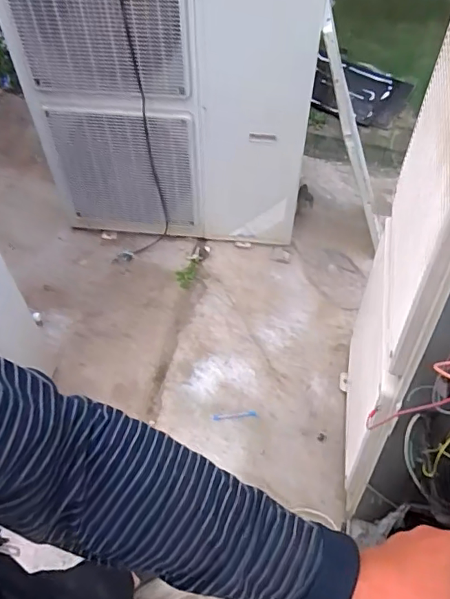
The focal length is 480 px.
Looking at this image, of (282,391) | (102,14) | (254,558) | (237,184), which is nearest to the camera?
(254,558)

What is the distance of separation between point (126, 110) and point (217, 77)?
13.28 inches

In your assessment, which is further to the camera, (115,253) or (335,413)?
(115,253)

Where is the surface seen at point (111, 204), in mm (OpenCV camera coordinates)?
(-485, -408, 2028)

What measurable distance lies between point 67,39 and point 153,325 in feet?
3.311

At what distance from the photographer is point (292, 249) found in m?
2.044

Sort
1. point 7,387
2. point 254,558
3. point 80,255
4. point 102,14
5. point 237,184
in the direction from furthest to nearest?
point 80,255, point 237,184, point 102,14, point 254,558, point 7,387

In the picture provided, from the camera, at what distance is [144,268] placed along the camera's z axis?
2.053 m

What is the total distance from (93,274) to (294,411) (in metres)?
0.997

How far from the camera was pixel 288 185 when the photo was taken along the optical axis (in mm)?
1815

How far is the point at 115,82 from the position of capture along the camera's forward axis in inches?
61.47

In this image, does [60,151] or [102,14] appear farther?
[60,151]

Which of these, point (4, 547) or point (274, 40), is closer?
point (4, 547)

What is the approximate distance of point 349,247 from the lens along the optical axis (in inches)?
81.41

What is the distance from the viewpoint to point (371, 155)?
2.681 metres

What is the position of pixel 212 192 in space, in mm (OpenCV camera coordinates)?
(-49, -424, 1878)

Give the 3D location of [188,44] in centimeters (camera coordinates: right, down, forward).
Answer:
(-11.8, -81.5, 149.1)

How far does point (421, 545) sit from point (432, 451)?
0.423m

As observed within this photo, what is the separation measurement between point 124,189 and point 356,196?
109.1cm

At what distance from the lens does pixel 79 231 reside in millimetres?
2226

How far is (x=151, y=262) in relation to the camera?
6.824ft

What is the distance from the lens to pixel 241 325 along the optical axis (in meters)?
1.832

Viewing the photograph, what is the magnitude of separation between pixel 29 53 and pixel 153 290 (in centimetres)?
94.9
